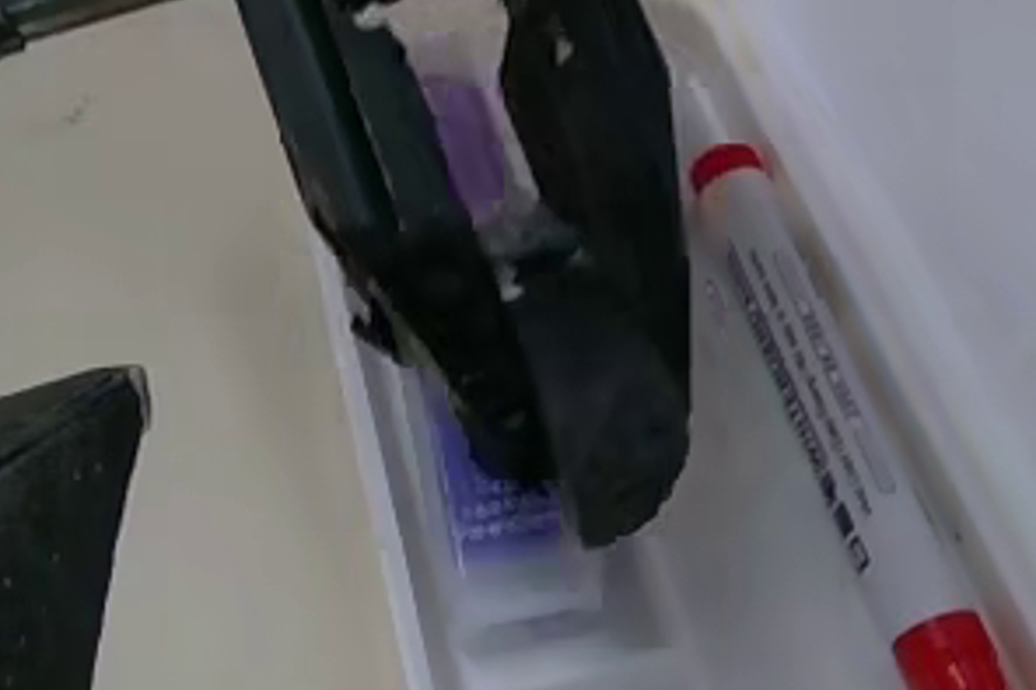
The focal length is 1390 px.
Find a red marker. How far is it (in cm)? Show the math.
Position in the image: (918, 604)
Edges: (823, 491), (898, 454)
Size in pixels = √((898 − 823)² + (491 − 454)²) = 84 px
Physical size ≈ 1.3 cm
Depth = focal length × physical size / size in pixels = 1390 × 1.3 / 84 = 21.5 cm
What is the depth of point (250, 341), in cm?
24.3
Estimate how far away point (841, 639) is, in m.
0.206
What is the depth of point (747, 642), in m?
0.206
